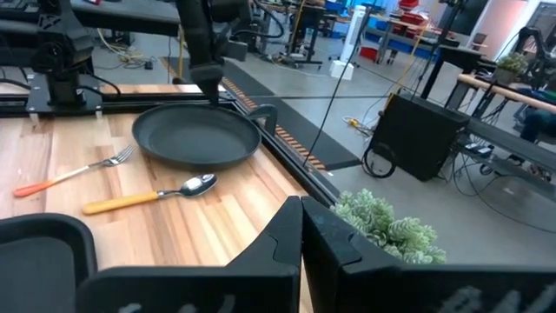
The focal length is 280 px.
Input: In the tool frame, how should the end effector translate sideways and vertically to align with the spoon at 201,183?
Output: Left by 5.2 in, down by 5.6 in
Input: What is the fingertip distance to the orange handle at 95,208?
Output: About 15.1 in
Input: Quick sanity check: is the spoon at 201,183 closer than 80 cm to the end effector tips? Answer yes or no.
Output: Yes
